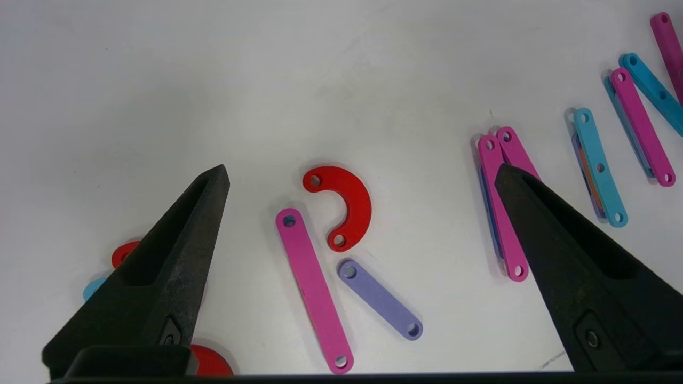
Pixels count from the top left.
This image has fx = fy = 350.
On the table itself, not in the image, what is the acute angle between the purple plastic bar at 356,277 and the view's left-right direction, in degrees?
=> 43
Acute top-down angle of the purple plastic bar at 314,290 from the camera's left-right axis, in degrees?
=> 69
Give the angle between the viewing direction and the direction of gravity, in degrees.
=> 14
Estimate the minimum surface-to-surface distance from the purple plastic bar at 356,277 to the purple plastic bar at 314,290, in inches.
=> 0.5
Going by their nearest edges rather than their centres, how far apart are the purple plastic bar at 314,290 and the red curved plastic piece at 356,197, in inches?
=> 0.5
